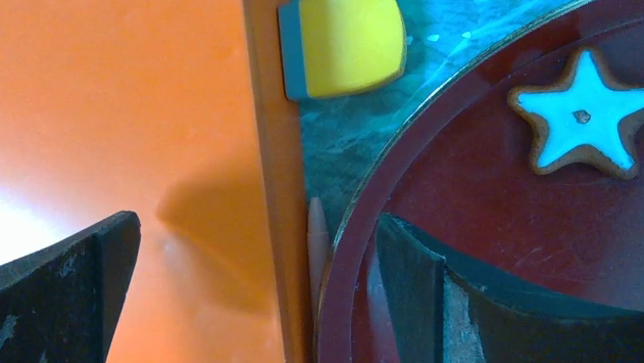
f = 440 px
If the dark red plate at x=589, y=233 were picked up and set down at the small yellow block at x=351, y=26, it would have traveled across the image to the left.
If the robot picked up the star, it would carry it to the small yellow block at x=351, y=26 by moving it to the left in the frame.
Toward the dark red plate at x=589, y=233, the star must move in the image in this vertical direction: down.
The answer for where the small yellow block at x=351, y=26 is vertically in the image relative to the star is up.
